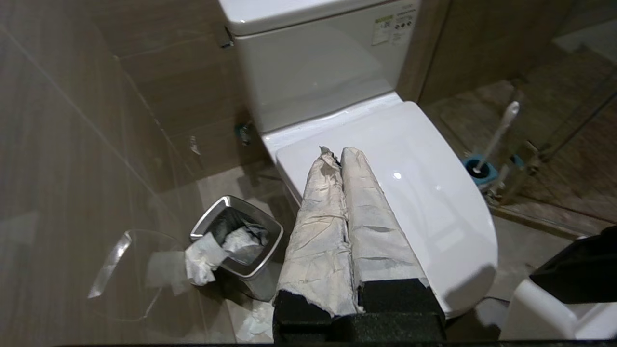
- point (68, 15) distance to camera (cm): 56
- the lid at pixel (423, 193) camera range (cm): 69
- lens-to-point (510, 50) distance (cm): 132
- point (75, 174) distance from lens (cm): 41
